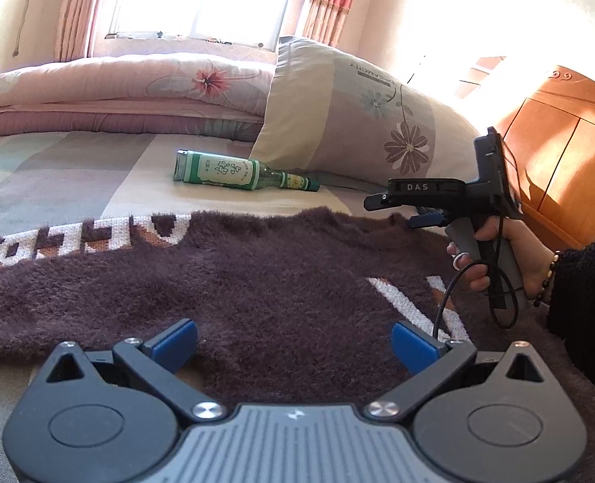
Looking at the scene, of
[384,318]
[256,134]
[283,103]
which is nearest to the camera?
[384,318]

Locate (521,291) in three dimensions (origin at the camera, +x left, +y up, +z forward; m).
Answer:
(-0.225, -0.048, 0.234)

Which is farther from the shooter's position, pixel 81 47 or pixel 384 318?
pixel 81 47

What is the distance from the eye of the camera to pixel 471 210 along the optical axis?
267mm

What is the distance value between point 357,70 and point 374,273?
1.465ft

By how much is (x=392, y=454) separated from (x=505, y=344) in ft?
0.938

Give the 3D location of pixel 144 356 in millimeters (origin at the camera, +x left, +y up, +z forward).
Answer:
(46, -35, 77)

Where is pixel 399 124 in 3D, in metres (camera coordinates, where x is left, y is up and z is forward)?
(-0.197, 0.228, 0.526)

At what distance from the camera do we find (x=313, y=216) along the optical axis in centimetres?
36.8

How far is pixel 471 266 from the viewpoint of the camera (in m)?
0.268

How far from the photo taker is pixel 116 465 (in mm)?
34

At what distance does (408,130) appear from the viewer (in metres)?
0.532

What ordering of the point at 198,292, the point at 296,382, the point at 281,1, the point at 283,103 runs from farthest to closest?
the point at 281,1 > the point at 283,103 > the point at 198,292 > the point at 296,382

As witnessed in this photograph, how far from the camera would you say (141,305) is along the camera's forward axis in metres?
0.186

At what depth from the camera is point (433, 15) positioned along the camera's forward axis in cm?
131.4

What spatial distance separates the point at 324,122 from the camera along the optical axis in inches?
19.41

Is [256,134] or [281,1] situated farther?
[281,1]

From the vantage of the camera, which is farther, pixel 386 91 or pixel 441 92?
pixel 441 92

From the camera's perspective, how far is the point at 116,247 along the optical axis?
233 mm

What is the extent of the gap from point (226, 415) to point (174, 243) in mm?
236

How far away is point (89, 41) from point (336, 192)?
223.6 centimetres

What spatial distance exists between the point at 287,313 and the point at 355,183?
39.7 centimetres

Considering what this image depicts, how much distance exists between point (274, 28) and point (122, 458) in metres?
2.651
